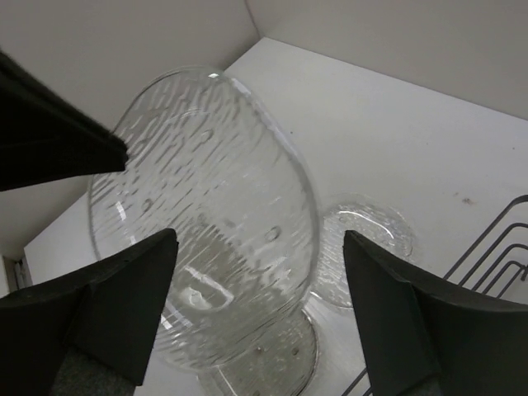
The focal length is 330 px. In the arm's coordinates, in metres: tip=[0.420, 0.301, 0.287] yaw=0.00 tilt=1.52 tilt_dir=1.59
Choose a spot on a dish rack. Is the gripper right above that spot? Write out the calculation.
Dish rack: pixel (455, 270)
Going straight down, the gripper lands at: (349, 350)
Gap right in the picture: about 0.127 m
Gap up in the picture: about 0.072 m
Picture right, in the arm's axes = (cos(yaw), sin(yaw)) = (cos(0.00), sin(0.00)) = (1.000, 0.000)
Picture up, in the arm's axes = (-sin(yaw), cos(yaw)) = (0.000, 1.000)
Move = gap right * picture right + gap up * picture up = 0.127 * (1.000, 0.000) + 0.072 * (0.000, 1.000) = (0.127, 0.072) m
Target = tip + move = (0.420, 0.301) + (0.127, 0.072) = (0.547, 0.373) m
Length of the move = sqrt(0.127^2 + 0.072^2) = 0.146 m
Lined up (within 0.02 m)? 0.146 >= 0.02, so no
